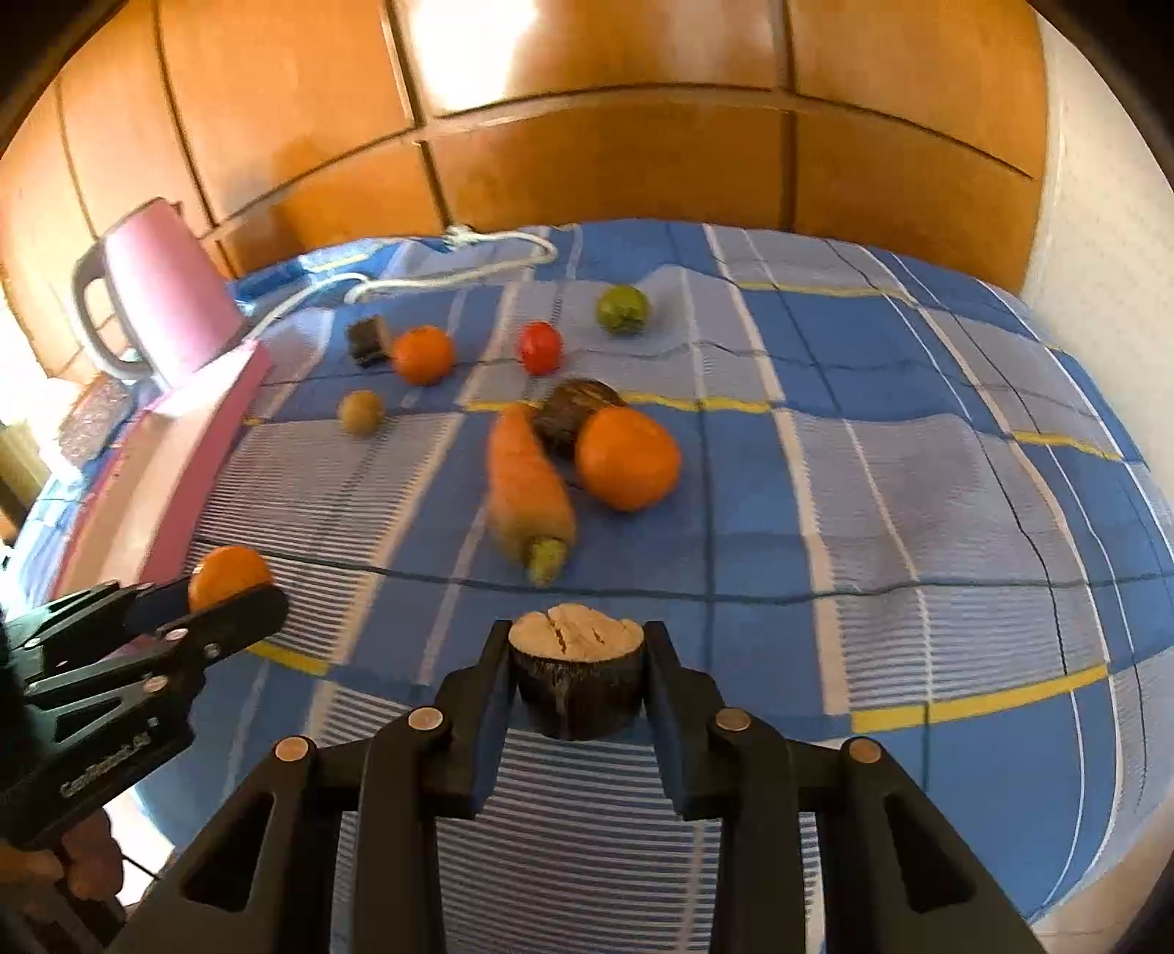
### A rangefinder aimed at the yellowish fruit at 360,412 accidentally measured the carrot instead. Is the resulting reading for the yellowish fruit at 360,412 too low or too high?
too low

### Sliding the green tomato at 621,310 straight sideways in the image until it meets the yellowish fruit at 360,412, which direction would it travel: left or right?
left

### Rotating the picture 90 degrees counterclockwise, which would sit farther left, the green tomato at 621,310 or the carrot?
the green tomato

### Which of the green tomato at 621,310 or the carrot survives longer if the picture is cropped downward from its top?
the carrot

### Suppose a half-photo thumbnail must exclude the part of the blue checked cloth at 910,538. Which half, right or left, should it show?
left

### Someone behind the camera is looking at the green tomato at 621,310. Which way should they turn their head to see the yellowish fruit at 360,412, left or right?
left

